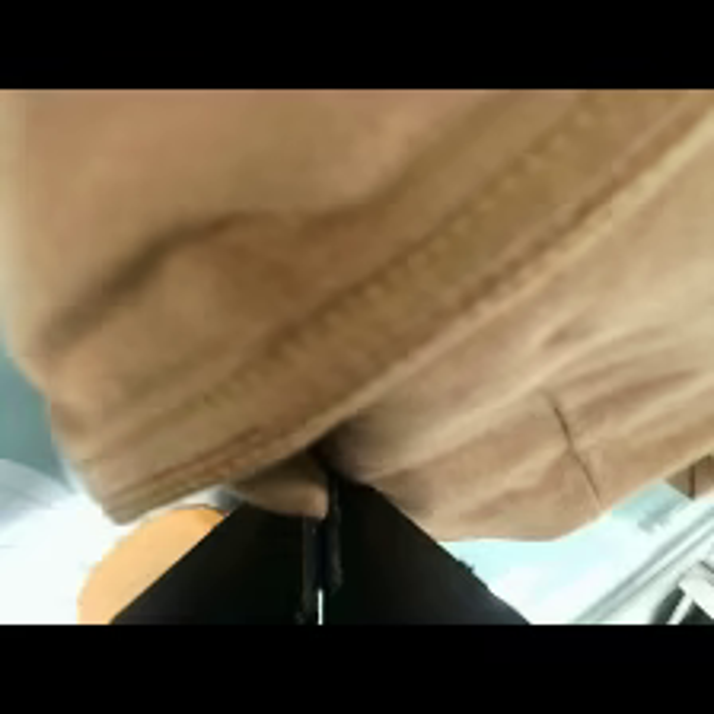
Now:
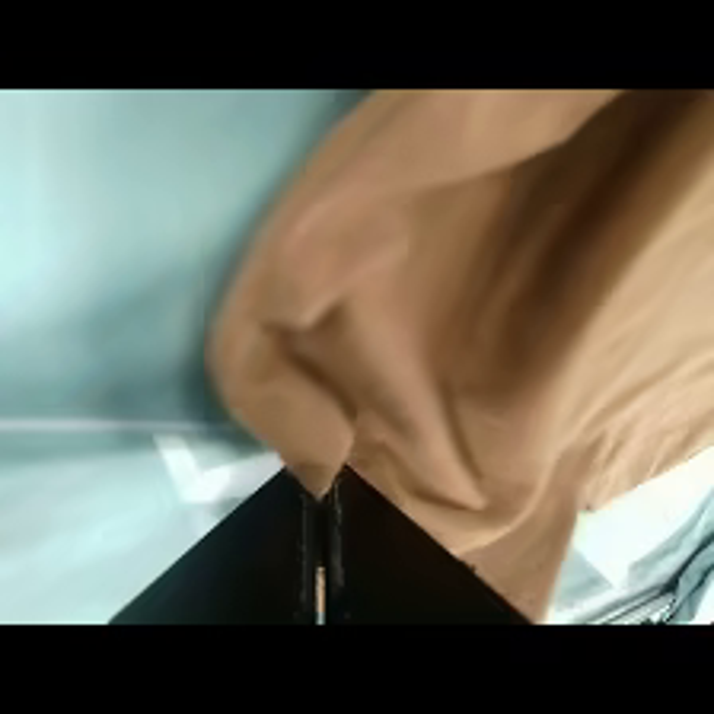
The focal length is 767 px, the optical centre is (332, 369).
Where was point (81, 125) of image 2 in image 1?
out of view
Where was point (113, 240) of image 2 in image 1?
out of view
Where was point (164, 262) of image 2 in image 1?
out of view
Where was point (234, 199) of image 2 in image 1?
out of view
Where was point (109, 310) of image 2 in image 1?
out of view
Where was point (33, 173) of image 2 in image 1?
out of view
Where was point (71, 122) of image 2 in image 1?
out of view
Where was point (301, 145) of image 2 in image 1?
out of view
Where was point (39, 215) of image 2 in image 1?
out of view
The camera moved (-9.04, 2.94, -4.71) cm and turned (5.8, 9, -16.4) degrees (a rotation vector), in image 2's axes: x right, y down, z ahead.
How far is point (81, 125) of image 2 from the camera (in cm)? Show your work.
Same point in image 1: out of view, so can't triangulate
Depth ≈ 10.3 cm
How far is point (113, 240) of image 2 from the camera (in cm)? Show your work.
Same point in image 1: out of view, so can't triangulate
Depth ≈ 11.6 cm
